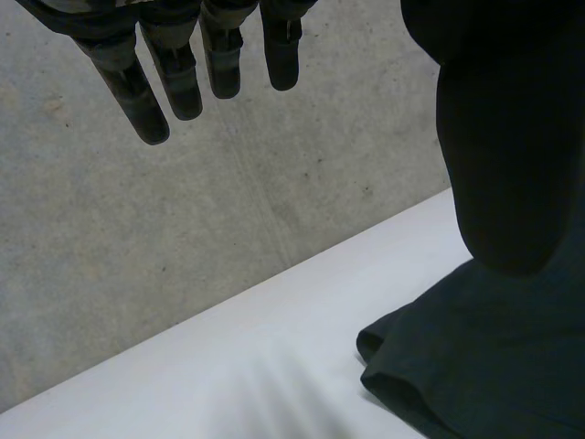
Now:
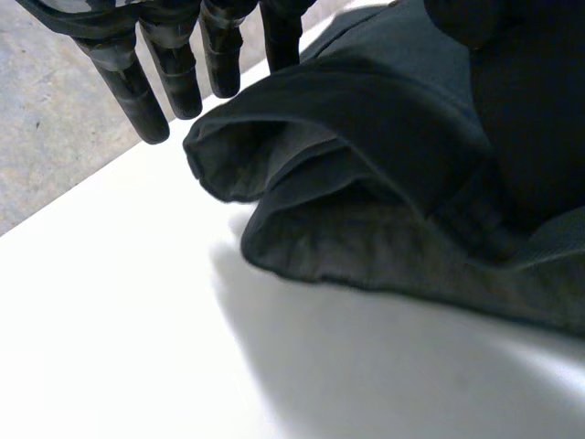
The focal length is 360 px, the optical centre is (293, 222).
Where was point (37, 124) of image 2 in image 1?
[164, 269]
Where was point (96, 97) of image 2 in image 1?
[214, 252]
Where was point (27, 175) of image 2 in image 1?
[142, 309]
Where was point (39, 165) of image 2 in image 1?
[153, 303]
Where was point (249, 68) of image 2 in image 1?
[342, 240]
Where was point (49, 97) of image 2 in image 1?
[180, 248]
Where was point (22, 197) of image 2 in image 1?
[131, 328]
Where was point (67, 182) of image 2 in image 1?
[170, 320]
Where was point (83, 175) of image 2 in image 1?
[185, 315]
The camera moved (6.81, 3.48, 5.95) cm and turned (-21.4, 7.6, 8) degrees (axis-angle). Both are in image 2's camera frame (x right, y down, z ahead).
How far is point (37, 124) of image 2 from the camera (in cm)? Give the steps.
Match in image 1: (164, 269)
Lens distortion: small
Corrected for the turn = (164, 269) rotated by (21.4, -7.6, -8) degrees = (104, 154)
Parallax in x = 104 - 37 = 67 px
Pixels from centre = 104 - 293 = -189 px
Depth = (focal length · move right - pixels from centre · move ahead) / parallax = (360 · 6.81 - (-189) · 5.95) / 67 = (2451.6 - (-1124.55)) / 67 = 3576.15 / 67 = 53.4 cm
